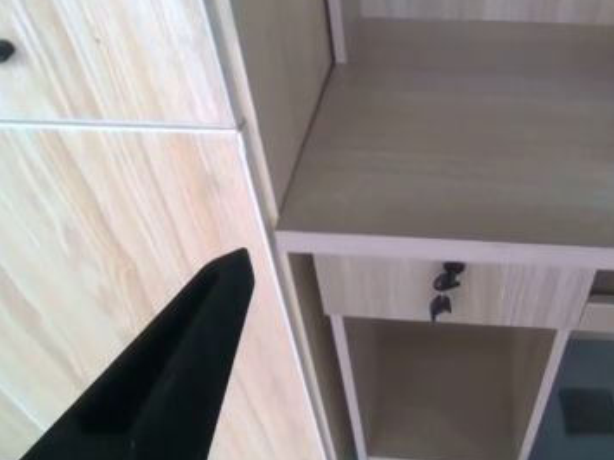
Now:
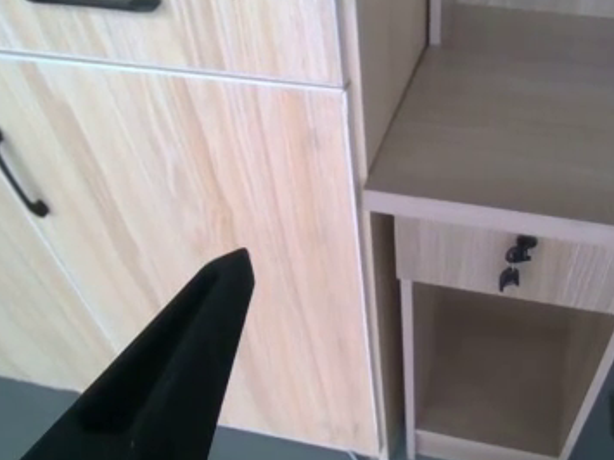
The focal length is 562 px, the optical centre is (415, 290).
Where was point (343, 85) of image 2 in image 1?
[236, 125]
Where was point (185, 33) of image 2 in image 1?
[50, 82]
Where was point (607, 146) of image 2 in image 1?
[526, 158]
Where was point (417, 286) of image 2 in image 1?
[348, 320]
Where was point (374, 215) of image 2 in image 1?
[291, 255]
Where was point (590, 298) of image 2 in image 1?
[526, 315]
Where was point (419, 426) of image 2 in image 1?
[371, 454]
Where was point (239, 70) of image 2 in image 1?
[118, 117]
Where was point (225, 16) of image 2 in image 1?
[92, 61]
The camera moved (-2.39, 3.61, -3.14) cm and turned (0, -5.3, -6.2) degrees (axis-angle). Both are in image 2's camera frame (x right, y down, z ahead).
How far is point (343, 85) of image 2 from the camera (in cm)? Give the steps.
In image 1: (236, 125)
Lens distortion: small
With the camera's turn undone = (236, 125) rotated by (0, 5.3, 6.2) degrees = (310, 114)
Parallax in x = 310 - 343 = -33 px
Pixels from centre = 310 - 415 = -105 px
Depth = (focal length * move right - pixels from centre * move ahead) / parallax = (562 * (-2.39) - (-105) * (-3.14)) / (-33) = (-1343.18 - 329.7) / (-33) = -1672.88 / (-33) = 50.7 cm
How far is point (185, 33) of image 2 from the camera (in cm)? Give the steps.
In image 1: (50, 82)
Lens distortion: too large to triangulate
Depth ≈ 49.2 cm
